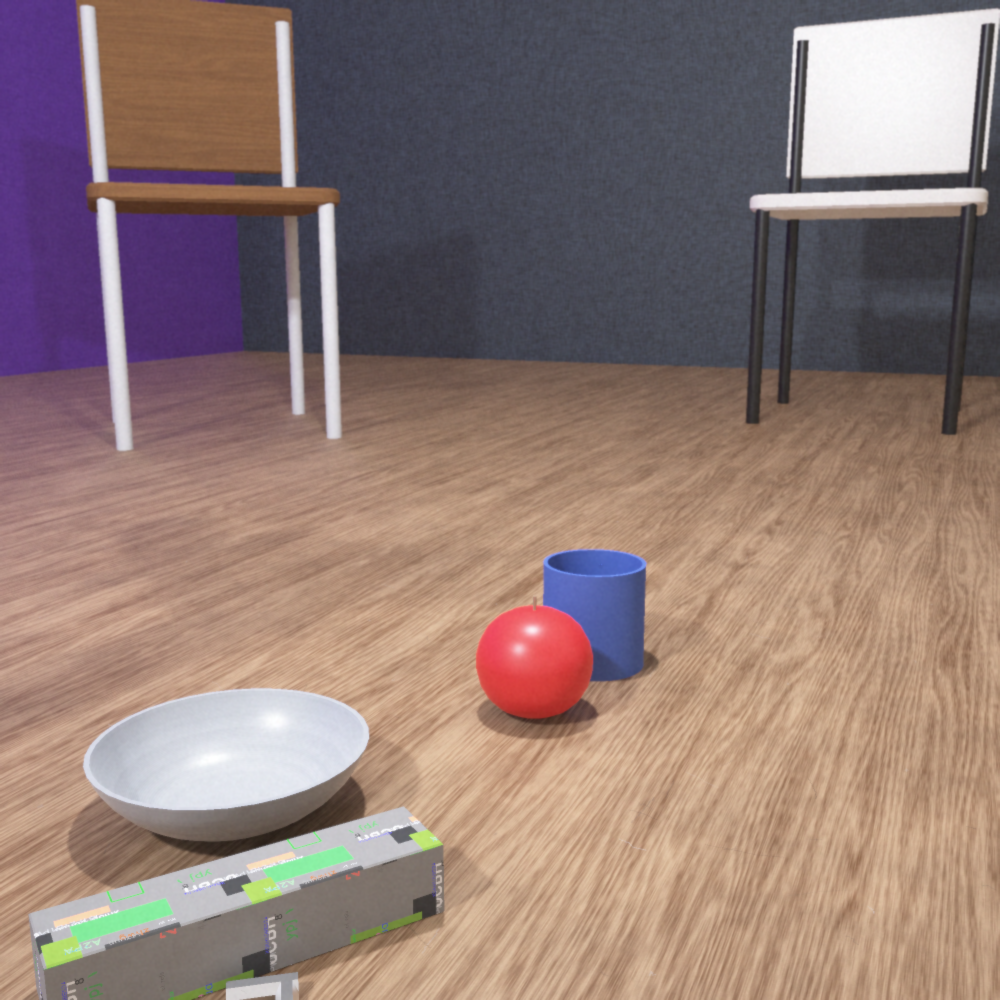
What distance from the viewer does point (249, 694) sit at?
26.88 inches

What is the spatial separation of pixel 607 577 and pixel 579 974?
0.358m

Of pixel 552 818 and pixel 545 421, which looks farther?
pixel 545 421

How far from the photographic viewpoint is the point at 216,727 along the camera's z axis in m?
0.672

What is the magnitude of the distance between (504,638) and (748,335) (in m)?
2.926

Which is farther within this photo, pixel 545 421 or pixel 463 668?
pixel 545 421

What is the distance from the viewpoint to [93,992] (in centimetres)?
42.9

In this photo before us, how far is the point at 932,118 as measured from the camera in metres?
2.289

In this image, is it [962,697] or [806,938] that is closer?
[806,938]

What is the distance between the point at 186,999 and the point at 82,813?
195 mm

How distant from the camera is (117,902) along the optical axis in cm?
45.9

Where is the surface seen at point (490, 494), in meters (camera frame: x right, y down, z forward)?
(-0.014, -0.008, 1.492)

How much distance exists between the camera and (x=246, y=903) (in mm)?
459

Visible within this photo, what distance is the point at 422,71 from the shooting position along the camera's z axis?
374.1cm

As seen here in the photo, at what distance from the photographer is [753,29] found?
326.5 cm

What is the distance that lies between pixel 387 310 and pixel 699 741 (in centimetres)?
344.5

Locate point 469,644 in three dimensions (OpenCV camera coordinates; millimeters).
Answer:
(-26, 122, 888)

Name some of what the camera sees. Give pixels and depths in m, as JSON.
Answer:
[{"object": "mug", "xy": [602, 605], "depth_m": 0.794}, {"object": "bowl", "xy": [227, 762], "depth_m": 0.659}]
